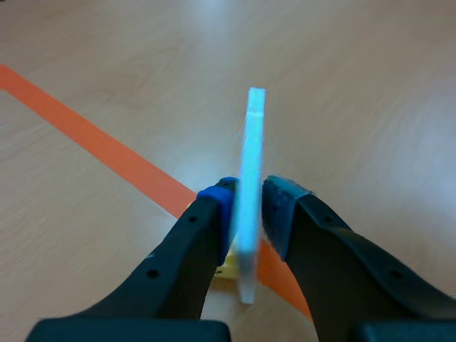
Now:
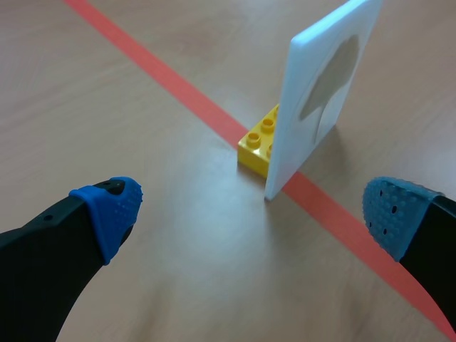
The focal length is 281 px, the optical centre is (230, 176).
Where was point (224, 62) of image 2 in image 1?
[153, 106]
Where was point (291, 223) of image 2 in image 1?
[248, 306]
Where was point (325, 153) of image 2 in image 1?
hidden
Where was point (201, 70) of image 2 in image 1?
[126, 120]
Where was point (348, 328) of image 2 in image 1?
out of view
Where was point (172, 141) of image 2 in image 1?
[93, 217]
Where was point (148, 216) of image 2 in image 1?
hidden
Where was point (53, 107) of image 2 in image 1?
out of view
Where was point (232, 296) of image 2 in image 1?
out of view
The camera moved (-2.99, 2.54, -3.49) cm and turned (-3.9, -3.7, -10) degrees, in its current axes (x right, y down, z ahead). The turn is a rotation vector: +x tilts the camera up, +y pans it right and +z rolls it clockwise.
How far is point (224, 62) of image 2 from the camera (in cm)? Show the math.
Same point in image 1: (153, 106)
Lens distortion: small
Corrected for the turn = (153, 106) rotated by (3.9, 3.7, 10) degrees = (186, 76)
Shift in x = 186 − 224 = -38 px
Pixels from centre = 186 − 230 = -44 px
Depth = (focal length × move right − pixels from centre × move ahead) / shift = (281 × (-2.99) − (-44) × (-3.49)) / (-38) = (-840.19 − 153.56) / (-38) = -993.75 / (-38) = 26.2 cm
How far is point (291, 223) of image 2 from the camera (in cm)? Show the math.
Same point in image 1: (248, 306)
Lens distortion: small
Corrected for the turn = (248, 306) rotated by (3.9, 3.7, 10) degrees = (245, 287)
Shift in y = 287 − 223 = 64 px
Pixels from centre = 287 − 176 = 111 px
Depth = (focal length × move down − pixels from centre × move ahead) / shift = (281 × 2.54 − 111 × (-3.49)) / 64 = (713.74 − (-387.39)) / 64 = 1101.13 / 64 = 17.2 cm
